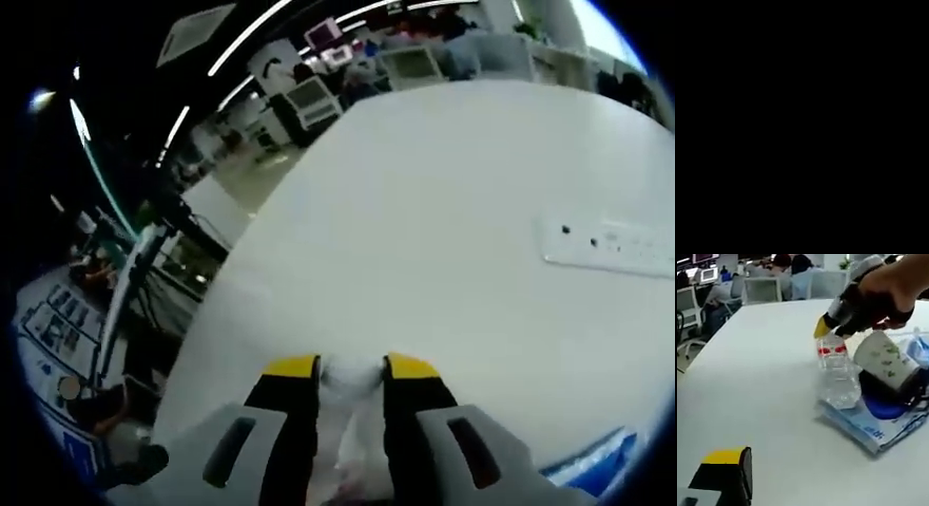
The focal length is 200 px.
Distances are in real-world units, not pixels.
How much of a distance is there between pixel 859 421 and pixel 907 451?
0.07 meters

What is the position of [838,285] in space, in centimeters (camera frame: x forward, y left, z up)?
(196.1, -35.4, 102.6)

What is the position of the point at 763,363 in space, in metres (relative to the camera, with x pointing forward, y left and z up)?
(0.418, 0.085, 0.035)

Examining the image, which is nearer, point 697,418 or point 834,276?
point 697,418

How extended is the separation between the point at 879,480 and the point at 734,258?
21.955 feet

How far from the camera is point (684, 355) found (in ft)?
8.05

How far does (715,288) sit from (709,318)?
16.58 inches

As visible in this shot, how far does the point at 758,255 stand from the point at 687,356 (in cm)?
193.1

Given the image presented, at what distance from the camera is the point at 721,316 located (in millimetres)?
2511

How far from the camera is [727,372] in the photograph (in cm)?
39.4

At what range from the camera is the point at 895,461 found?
190 millimetres

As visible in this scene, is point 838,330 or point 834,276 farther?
point 834,276

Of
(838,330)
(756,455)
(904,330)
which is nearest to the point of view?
(756,455)

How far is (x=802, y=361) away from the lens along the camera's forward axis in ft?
1.35

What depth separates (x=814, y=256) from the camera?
5383 millimetres

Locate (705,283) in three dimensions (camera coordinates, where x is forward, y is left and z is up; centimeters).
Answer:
(280.7, 175.1, 154.6)

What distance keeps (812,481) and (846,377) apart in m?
0.16

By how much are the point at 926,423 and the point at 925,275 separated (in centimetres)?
19.9

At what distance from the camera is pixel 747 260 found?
2828 mm

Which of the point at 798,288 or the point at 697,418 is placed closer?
the point at 697,418

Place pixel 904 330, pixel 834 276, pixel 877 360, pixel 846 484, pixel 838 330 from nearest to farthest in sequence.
pixel 846 484, pixel 877 360, pixel 838 330, pixel 904 330, pixel 834 276

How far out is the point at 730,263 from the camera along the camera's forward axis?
16.946 ft

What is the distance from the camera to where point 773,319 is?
708 millimetres
